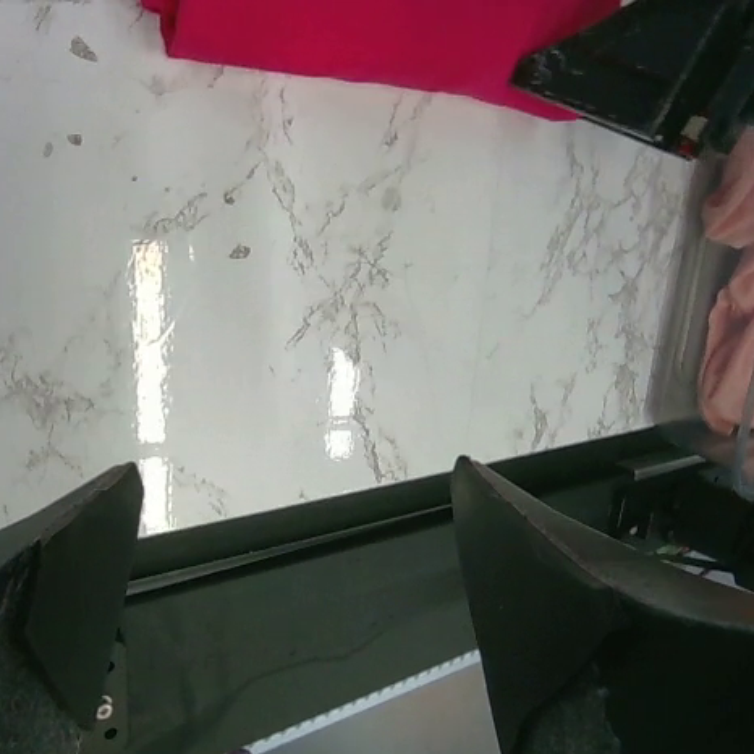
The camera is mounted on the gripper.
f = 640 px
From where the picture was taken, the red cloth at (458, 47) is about 29 cm away.
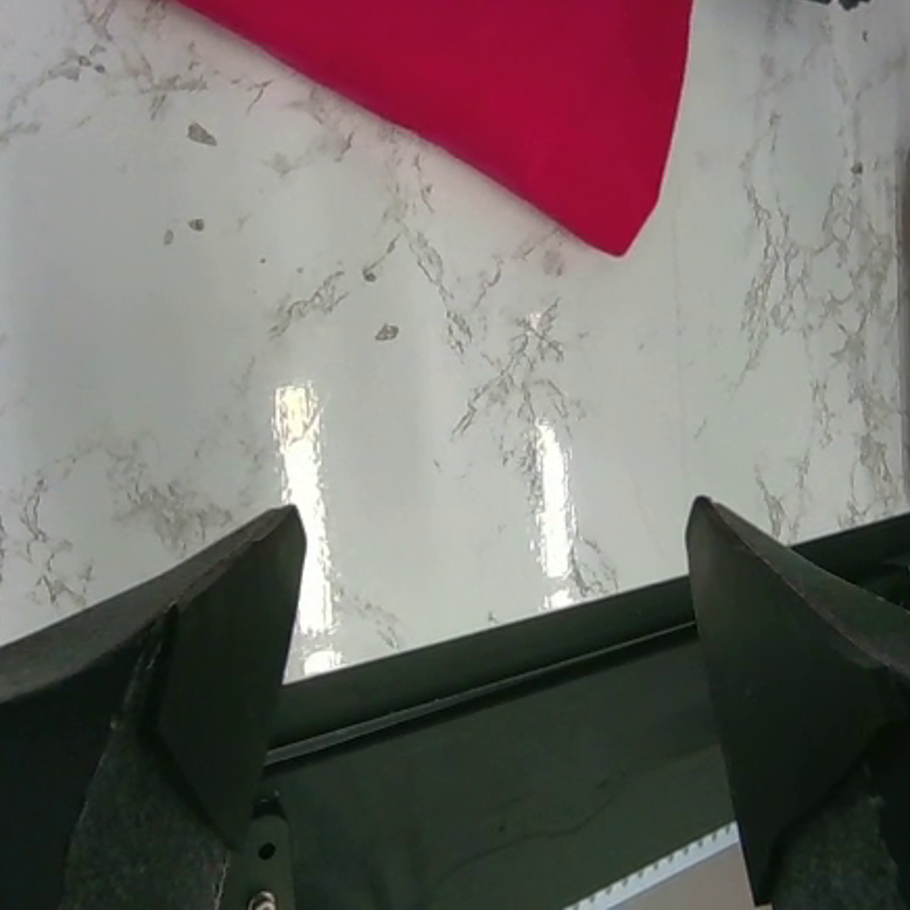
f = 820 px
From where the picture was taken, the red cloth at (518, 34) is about 36 cm away.
